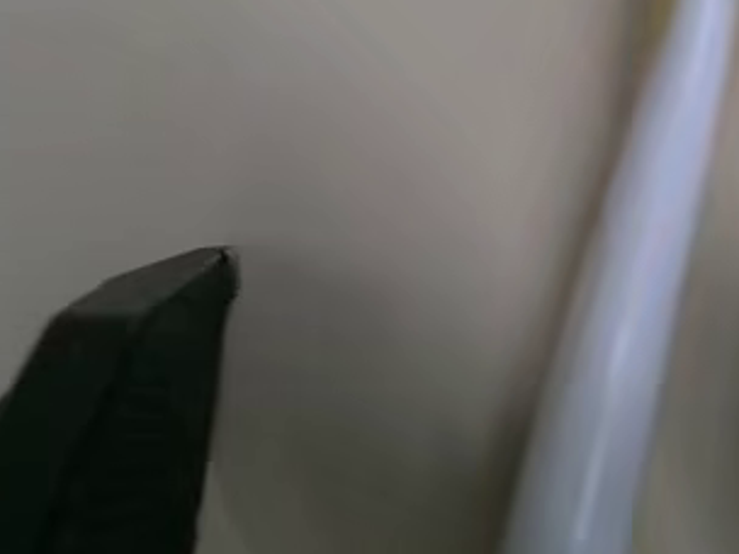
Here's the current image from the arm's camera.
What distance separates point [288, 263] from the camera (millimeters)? 108 millimeters
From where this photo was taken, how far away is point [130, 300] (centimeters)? 8.1 centimeters
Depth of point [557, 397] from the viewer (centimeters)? 9.5 centimeters
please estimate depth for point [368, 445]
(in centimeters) 10.2 centimeters
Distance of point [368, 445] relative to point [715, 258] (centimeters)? 4.2 centimeters
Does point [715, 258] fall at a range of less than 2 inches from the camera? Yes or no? no
